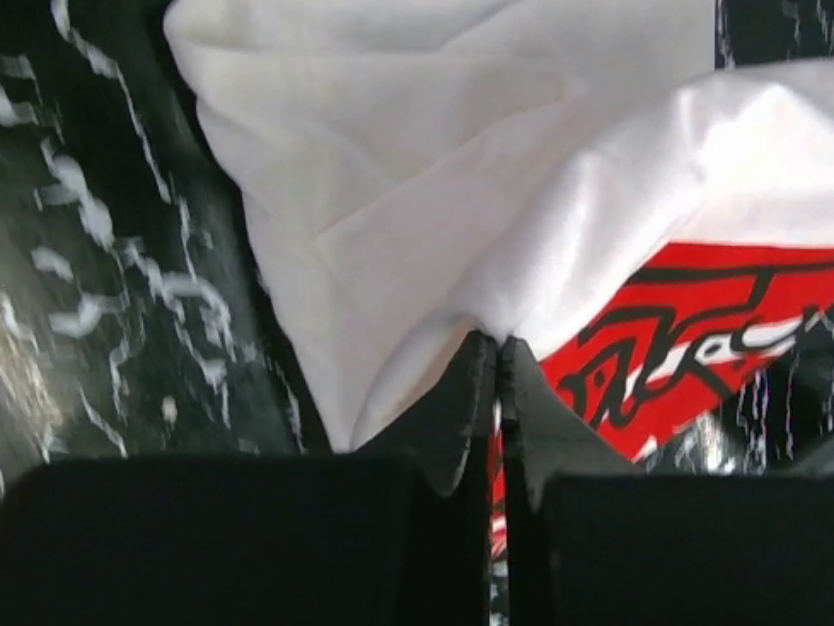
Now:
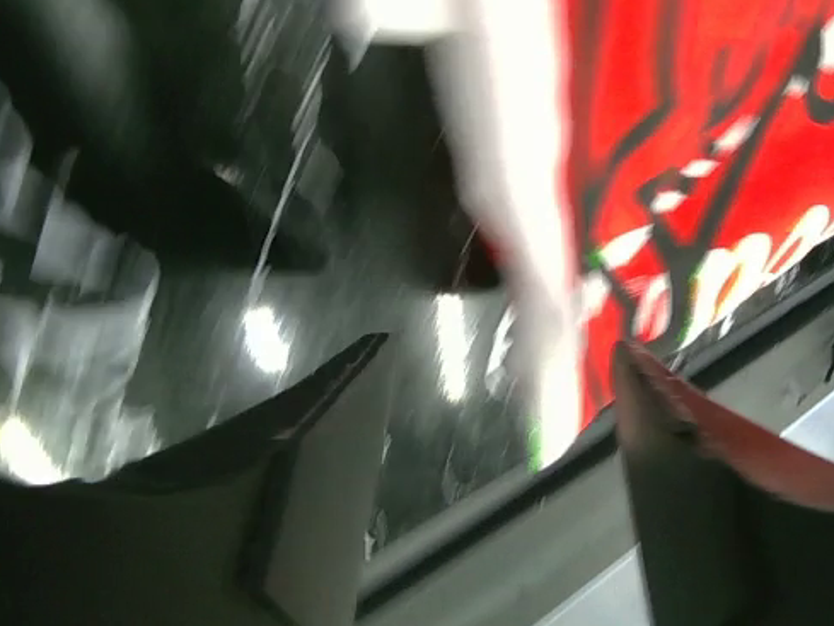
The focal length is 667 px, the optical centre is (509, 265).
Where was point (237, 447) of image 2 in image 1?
on the gripper
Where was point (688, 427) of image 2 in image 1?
on the gripper
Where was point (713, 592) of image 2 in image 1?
on the gripper
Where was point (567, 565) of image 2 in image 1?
out of view
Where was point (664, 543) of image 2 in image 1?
on the gripper
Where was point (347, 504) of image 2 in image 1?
on the gripper
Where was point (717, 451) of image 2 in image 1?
on the gripper
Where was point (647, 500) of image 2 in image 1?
on the gripper
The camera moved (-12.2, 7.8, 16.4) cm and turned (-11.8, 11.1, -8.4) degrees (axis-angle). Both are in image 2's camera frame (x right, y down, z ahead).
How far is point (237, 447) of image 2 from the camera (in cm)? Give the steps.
Match in image 1: it moves with the camera, so can't triangulate
Depth by eye: about 8.3 cm
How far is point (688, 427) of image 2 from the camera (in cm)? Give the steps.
Match in image 1: it moves with the camera, so can't triangulate
Depth by eye: about 9.3 cm
